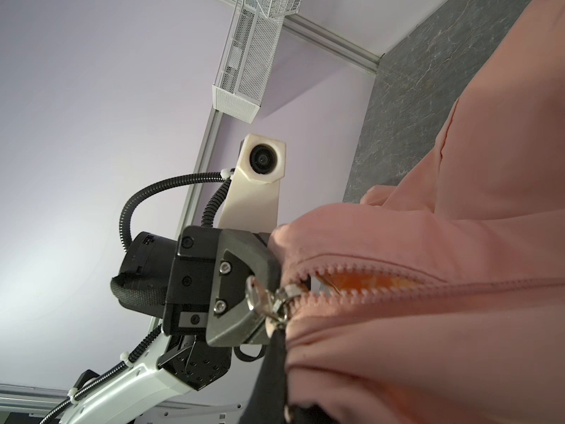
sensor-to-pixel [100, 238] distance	60 cm.
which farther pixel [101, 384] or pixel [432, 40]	Pixel [432, 40].
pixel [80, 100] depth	57 cm.
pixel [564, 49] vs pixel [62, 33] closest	Pixel [564, 49].
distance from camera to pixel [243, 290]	15 cm.
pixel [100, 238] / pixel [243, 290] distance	61 cm.
